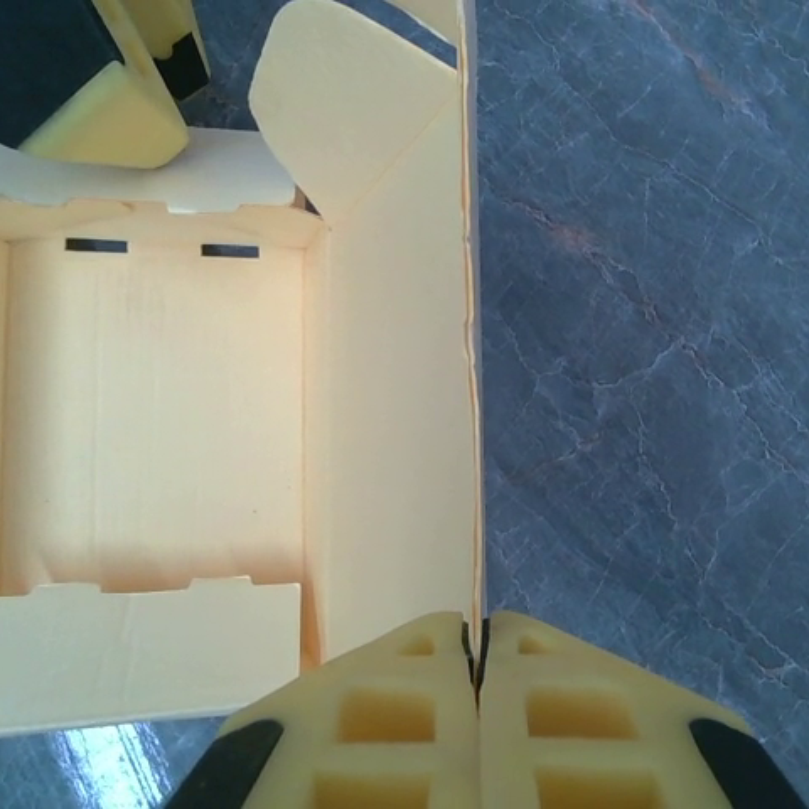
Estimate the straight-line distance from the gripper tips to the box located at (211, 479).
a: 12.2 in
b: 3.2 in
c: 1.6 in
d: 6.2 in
d: 6.2 in

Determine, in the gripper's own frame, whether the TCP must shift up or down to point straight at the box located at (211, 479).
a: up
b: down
b: down

